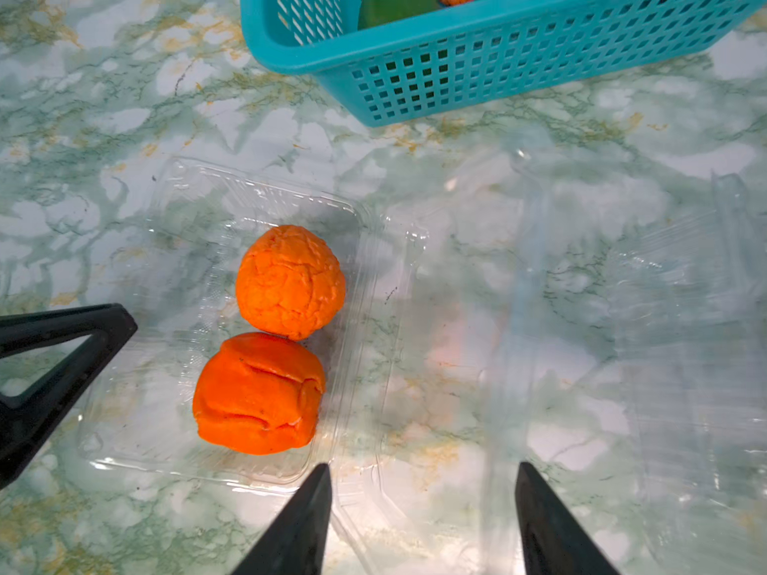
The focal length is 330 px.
The orange @ 291,282 width? (Unit: m) A rough figure will do.

0.07

